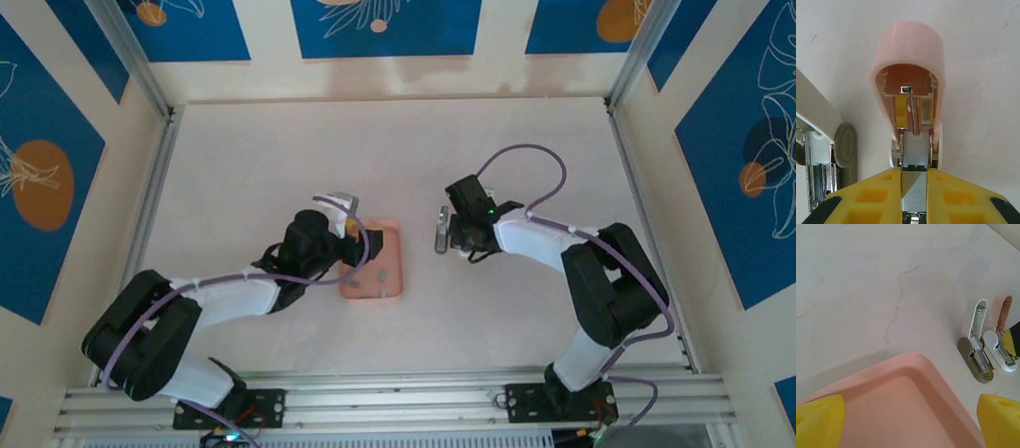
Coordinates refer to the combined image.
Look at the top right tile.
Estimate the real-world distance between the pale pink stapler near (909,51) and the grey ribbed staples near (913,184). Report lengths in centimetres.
Just about 7.0 cm.
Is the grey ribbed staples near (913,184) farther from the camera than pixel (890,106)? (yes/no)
yes
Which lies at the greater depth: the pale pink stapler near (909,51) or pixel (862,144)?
My answer is pixel (862,144).
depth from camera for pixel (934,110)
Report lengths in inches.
About 2.8 in.
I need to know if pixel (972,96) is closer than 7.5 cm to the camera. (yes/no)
no
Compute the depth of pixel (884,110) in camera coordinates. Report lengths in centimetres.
It's about 6.6 cm away.
